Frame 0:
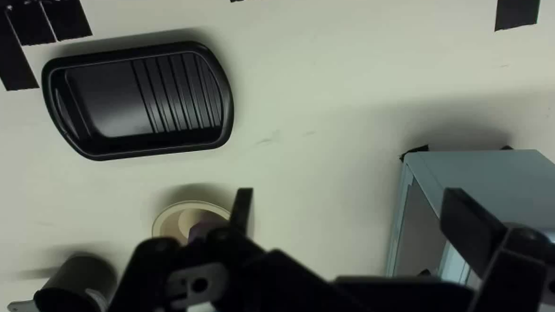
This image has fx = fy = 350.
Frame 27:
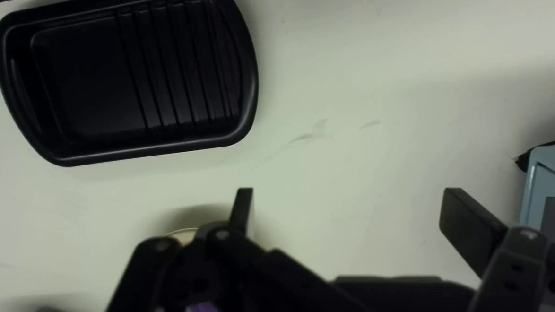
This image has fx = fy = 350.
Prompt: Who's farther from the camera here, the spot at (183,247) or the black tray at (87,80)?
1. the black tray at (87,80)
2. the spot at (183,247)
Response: 1.

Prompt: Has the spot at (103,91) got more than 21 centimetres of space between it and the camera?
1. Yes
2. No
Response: 1.

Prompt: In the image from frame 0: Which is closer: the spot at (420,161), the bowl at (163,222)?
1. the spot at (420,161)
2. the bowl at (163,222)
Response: 1.

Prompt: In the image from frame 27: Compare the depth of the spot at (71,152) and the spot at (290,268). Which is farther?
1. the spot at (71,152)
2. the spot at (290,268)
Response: 1.

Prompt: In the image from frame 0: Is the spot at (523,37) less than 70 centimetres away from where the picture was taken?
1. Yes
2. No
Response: 1.

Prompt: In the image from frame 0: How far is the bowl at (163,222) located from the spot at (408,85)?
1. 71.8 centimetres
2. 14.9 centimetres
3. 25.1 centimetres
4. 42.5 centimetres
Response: 4.

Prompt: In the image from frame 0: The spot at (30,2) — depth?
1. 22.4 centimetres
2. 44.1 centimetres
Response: 2.

